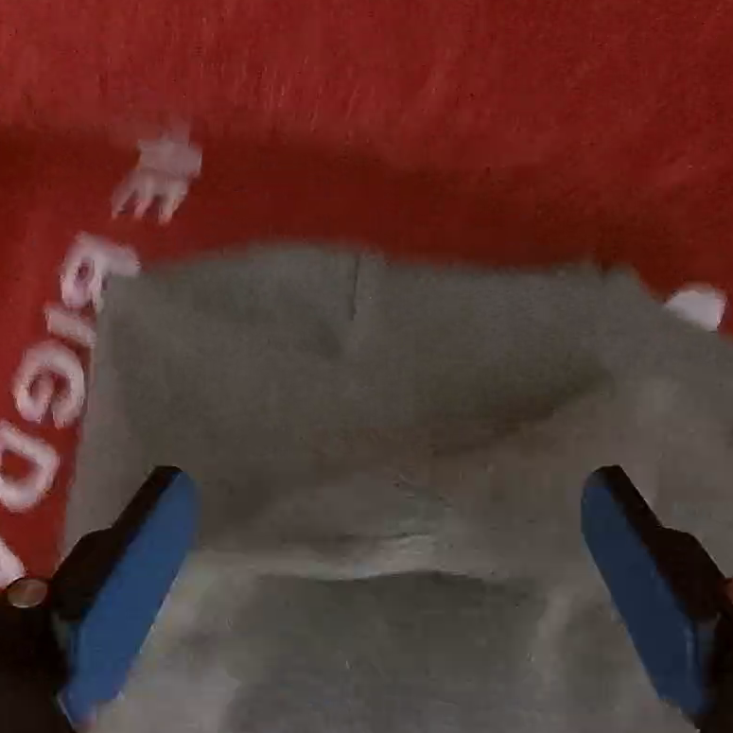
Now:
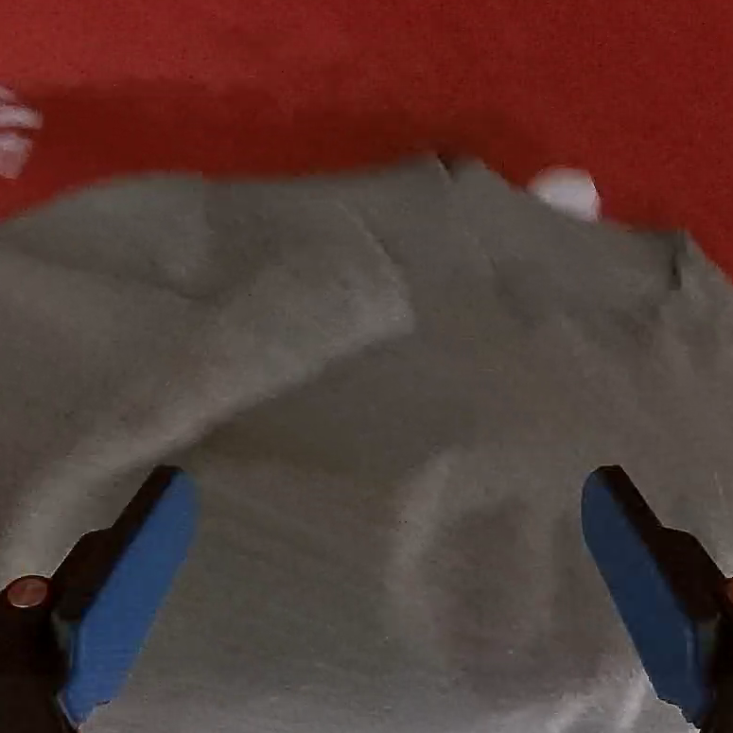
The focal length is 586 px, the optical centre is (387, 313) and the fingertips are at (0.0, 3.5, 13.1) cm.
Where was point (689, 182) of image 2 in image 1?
out of view
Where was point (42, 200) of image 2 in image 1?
[197, 249]
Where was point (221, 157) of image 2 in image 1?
[387, 231]
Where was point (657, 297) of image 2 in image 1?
out of view
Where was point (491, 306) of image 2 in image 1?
[610, 401]
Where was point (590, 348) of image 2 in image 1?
[696, 449]
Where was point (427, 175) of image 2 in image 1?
[578, 276]
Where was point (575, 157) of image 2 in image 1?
[715, 275]
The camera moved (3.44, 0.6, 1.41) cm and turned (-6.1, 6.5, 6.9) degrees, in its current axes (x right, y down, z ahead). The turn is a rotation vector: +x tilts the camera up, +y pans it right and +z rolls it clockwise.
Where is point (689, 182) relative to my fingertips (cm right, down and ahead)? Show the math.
Same point in image 1: out of view, so can't triangulate
Estimated depth ≈ 22.5 cm
Right of the camera ≈ 13.1 cm
Down from the camera ≈ -5.7 cm
Offset = (right, down, depth) − fingertips = (13.1, -5.7, 22.5) − (0.0, 3.5, 13.1) = (13.1, -9.2, 9.4) cm
Would the fingertips close on that exact spot? no
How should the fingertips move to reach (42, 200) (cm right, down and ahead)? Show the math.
Same point in image 1: (197, 249)
Lens distortion: too large to triangulate
Estimated depth ≈ 21.5 cm
Right of the camera ≈ -14.7 cm
Down from the camera ≈ -4.9 cm
Offset = (right, down, depth) − fingertips = (-14.7, -4.9, 21.5) − (0.0, 3.5, 13.1) = (-14.7, -8.4, 8.4) cm
Would the fingertips close on that exact spot? no
